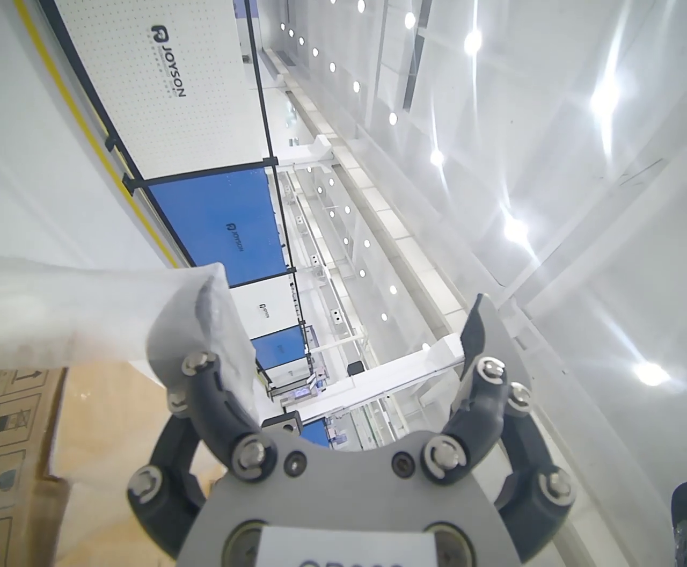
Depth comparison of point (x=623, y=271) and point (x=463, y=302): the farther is point (x=463, y=302).
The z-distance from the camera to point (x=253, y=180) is 2.2 m.
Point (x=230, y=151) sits 2.0 m from the camera.
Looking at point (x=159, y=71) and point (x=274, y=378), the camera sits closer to point (x=159, y=71).
